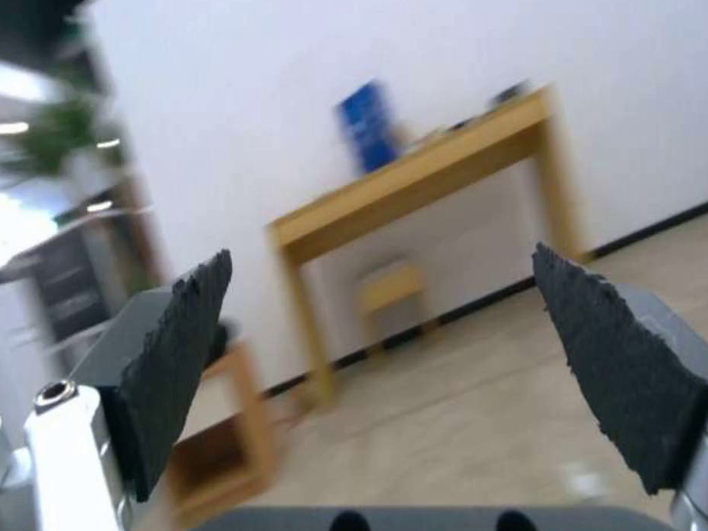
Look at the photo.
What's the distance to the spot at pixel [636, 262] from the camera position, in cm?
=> ~183.7 centimeters.
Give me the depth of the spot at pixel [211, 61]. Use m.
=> ~2.214 meters.
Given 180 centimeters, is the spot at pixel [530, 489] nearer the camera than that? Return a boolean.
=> True
